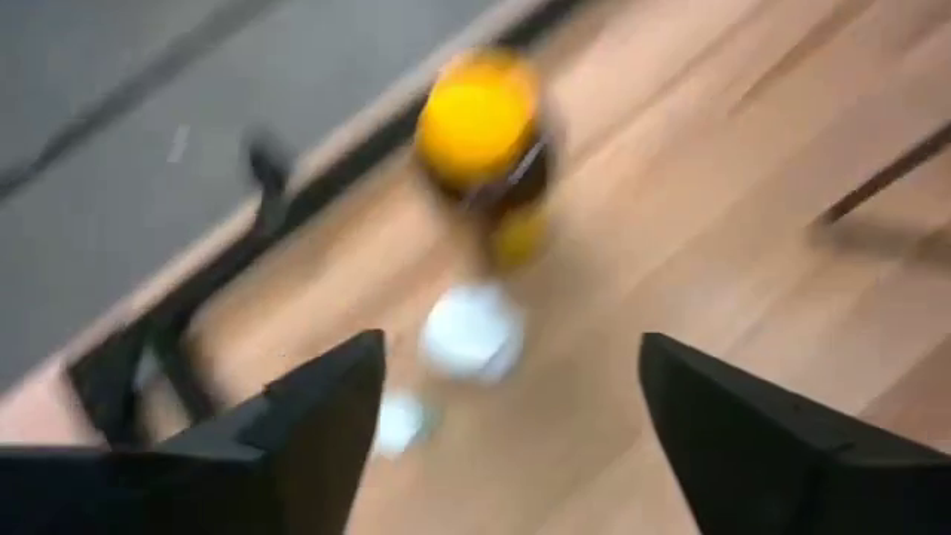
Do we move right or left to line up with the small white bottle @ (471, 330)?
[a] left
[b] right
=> [a]
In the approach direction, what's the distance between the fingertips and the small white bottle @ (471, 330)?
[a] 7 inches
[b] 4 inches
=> [b]
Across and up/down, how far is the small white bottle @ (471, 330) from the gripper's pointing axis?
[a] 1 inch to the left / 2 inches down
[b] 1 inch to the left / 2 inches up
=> [a]
